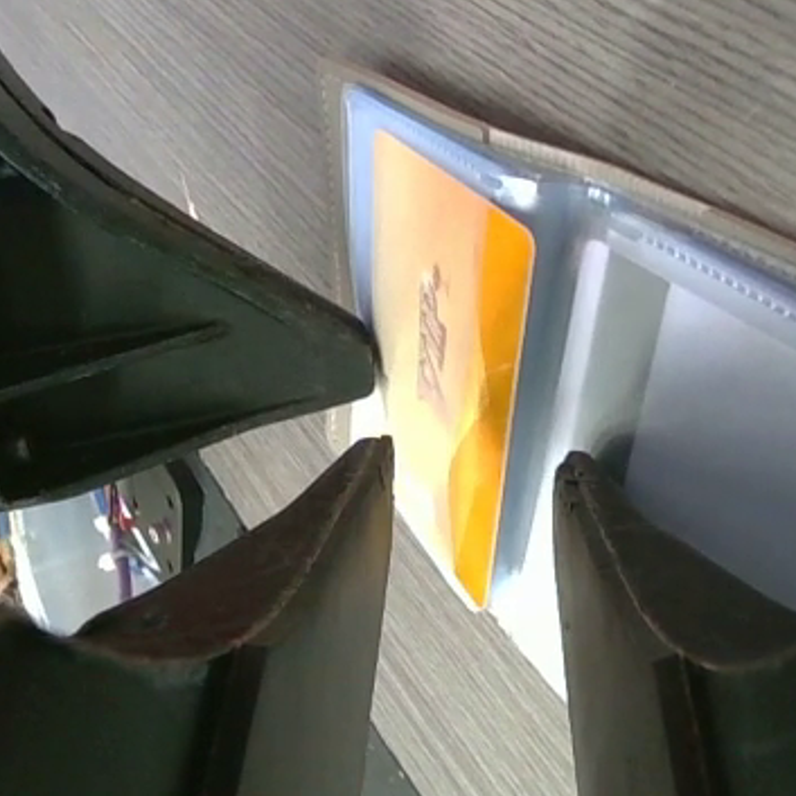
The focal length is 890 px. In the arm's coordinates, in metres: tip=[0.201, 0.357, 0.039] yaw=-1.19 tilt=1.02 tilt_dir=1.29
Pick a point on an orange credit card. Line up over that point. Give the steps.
Orange credit card: at (449, 255)
Going straight down, the gripper lands at: (511, 450)
Gap right in the picture ~ -0.015 m
Gap up in the picture ~ 0.032 m
Picture right, in the arm's axes = (cos(yaw), sin(yaw)) = (cos(-1.19), sin(-1.19)) = (0.372, -0.928)
Picture up, in the arm's axes = (-sin(yaw), cos(yaw)) = (0.928, 0.372)
Move = gap right * picture right + gap up * picture up = -0.015 * (0.372, -0.928) + 0.032 * (0.928, 0.372) = (0.024, 0.026) m
Target = tip + move = (0.201, 0.357) + (0.024, 0.026) = (0.225, 0.383) m
Distance to move = sqrt(0.024**2 + 0.026**2) = 0.035 m
Lined up already (within 0.02 m)? 0.035 >= 0.02, so no
